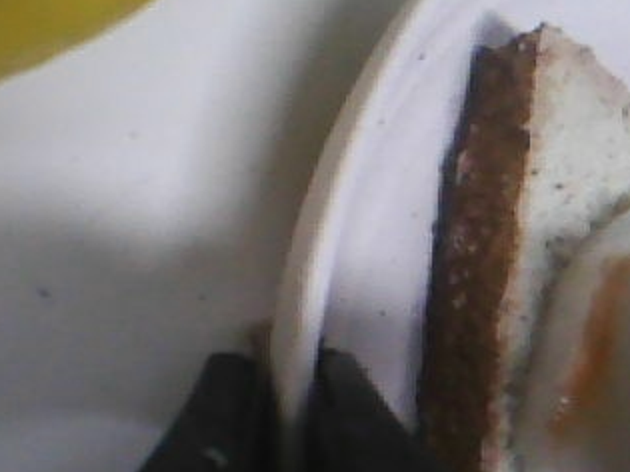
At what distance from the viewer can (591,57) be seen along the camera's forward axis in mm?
159

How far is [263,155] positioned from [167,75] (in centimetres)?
2.0

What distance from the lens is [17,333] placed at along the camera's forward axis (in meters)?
0.12

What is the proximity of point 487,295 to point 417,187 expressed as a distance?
2.1 cm

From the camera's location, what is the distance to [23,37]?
0.08m

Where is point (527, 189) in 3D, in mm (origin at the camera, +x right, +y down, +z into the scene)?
(32, -7, 152)

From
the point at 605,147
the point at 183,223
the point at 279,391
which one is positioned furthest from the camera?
the point at 605,147

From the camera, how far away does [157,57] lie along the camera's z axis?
0.14 metres

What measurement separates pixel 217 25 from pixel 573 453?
8.3 cm

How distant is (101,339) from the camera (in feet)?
0.43

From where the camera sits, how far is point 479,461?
0.15 m

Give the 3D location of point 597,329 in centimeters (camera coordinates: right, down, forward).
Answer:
(4.3, 1.4, 15.2)

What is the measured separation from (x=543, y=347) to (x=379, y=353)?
0.082 feet

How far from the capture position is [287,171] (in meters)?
0.15

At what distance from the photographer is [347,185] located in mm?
121

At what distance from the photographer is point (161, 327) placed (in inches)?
5.42

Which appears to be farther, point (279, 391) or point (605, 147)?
point (605, 147)

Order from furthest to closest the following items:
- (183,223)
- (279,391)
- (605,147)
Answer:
(605,147) > (183,223) > (279,391)

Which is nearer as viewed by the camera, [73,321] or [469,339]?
[73,321]

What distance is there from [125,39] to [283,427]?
0.188 feet

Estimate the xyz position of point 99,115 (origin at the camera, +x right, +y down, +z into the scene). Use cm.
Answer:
(-2.9, -1.6, 13.1)

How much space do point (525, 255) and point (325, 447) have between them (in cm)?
6.1

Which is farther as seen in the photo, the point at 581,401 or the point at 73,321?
the point at 581,401
